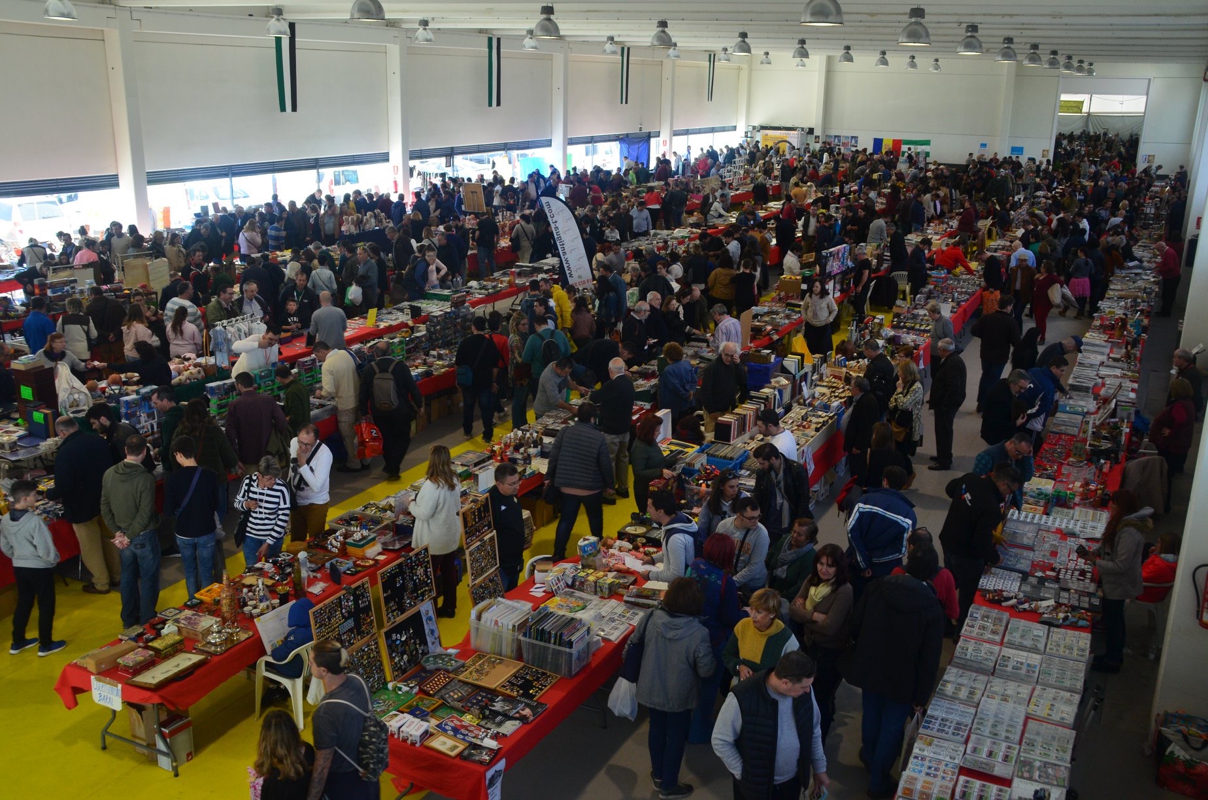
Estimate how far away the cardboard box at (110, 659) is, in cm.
542.6
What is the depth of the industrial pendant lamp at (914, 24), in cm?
854.7
